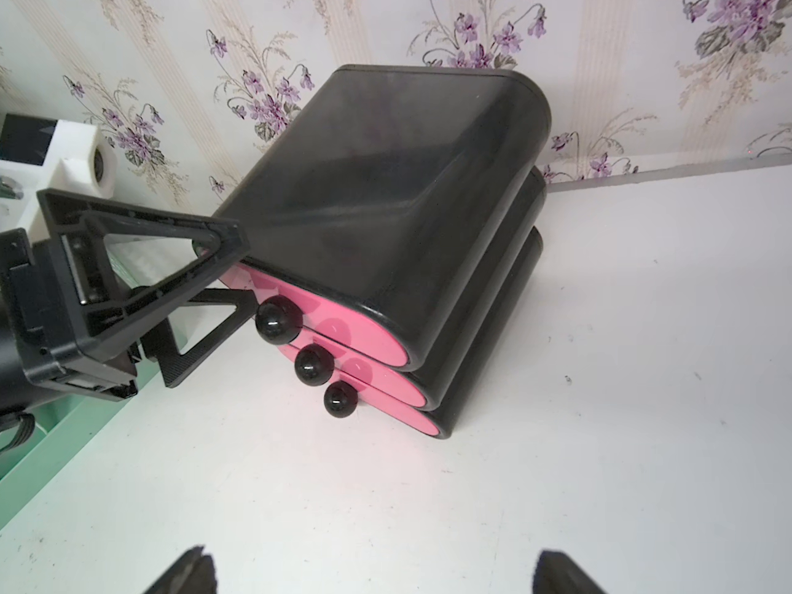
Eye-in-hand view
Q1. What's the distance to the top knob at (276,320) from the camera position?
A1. 25.2 cm.

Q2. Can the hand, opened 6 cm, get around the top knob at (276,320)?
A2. Yes.

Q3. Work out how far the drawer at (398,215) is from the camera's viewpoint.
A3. 23.8 cm.

